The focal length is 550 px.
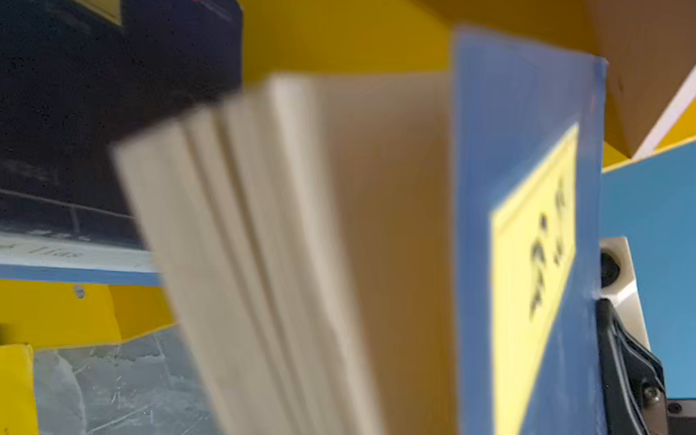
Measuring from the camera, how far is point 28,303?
0.376m

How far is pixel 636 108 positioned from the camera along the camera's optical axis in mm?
299

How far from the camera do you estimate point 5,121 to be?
18.9 centimetres

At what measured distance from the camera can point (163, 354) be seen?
49.1 centimetres

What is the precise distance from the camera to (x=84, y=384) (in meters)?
0.406

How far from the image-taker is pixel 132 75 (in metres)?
0.246

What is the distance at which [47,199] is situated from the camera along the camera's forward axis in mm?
194

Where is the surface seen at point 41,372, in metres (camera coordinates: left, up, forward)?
(0.198, -0.098, 0.379)

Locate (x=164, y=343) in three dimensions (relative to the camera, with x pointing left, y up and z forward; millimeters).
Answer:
(158, -106, 500)

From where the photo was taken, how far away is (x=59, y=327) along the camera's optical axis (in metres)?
0.390

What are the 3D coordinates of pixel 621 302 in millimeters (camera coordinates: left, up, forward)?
(-142, -41, 268)

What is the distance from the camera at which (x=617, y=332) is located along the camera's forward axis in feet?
0.620
